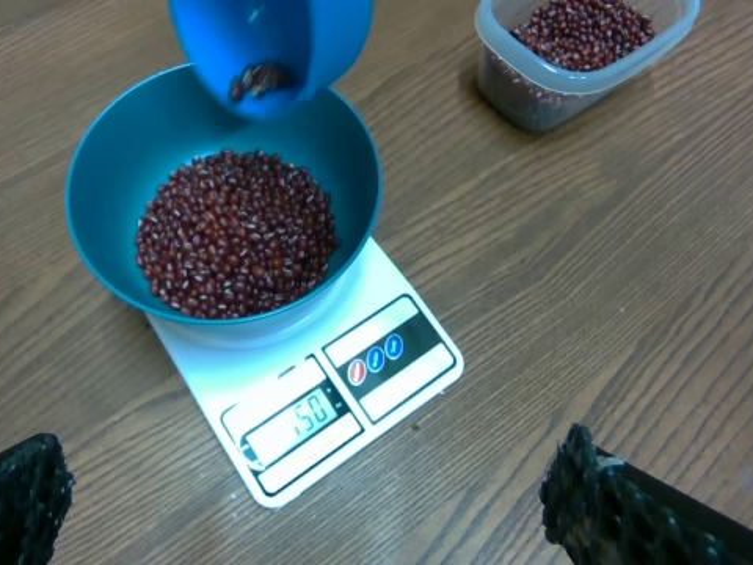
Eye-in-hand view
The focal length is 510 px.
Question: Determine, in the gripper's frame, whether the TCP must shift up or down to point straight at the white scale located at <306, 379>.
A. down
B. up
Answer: A. down

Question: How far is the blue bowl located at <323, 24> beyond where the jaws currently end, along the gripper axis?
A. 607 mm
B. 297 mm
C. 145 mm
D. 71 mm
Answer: C. 145 mm

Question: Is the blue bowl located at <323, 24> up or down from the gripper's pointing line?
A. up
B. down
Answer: A. up

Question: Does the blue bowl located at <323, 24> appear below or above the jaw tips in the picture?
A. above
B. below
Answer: A. above

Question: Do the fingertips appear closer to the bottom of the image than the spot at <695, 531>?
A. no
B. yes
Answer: A. no

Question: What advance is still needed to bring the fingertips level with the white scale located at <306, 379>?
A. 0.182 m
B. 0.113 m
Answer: A. 0.182 m

